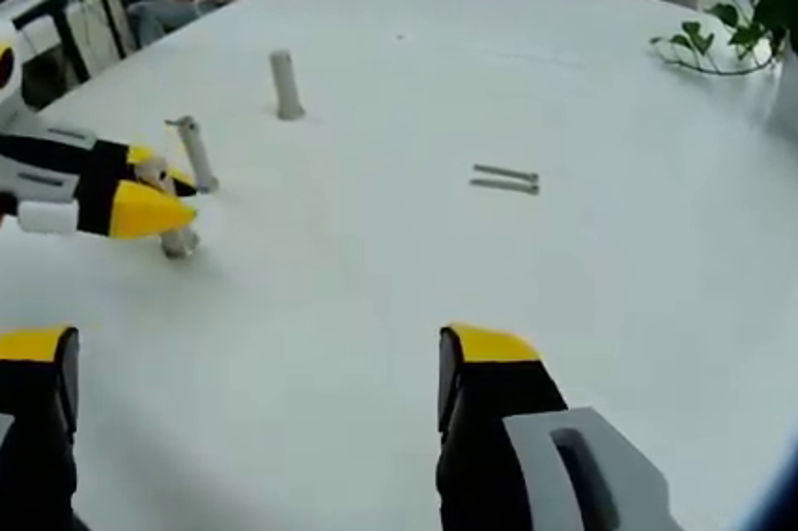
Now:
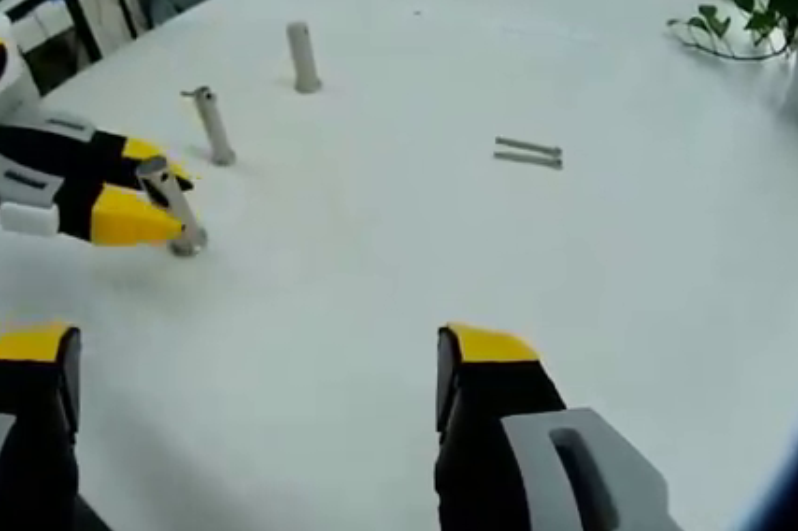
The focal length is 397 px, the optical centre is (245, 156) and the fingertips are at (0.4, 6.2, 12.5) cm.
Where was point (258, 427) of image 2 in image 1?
[249, 432]
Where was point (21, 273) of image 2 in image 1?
[18, 283]
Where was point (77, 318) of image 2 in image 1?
[75, 320]
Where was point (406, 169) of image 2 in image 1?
[386, 194]
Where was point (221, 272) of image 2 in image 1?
[212, 286]
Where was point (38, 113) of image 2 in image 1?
[38, 123]
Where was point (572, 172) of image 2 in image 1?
[550, 197]
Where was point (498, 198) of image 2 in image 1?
[478, 220]
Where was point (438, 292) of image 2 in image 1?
[424, 302]
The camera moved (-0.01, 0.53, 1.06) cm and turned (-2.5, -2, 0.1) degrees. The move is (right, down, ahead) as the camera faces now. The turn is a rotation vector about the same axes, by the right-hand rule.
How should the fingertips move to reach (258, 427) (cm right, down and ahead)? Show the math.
In image 1: (249, 432)
Lens distortion: too large to triangulate
Depth by eye ≈ 14.3 cm
Right of the camera ≈ 0.6 cm
Down from the camera ≈ 11.7 cm
From the fingertips = (right, down, depth) − fingertips = (0.6, 11.7, 14.3) − (0.4, 6.2, 12.5) = (0.2, 5.5, 1.8) cm
If I closed now, would that point be between the fingertips? no
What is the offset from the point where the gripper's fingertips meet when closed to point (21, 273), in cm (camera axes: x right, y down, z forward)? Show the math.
In image 1: (18, 283)
Lens distortion: too large to triangulate
Depth by eye ≈ 25.8 cm
Right of the camera ≈ -17.1 cm
Down from the camera ≈ 8.9 cm
From the fingertips = (right, down, depth) − fingertips = (-17.1, 8.9, 25.8) − (0.4, 6.2, 12.5) = (-17.5, 2.7, 13.3) cm
If I closed now, would that point be between the fingertips? no
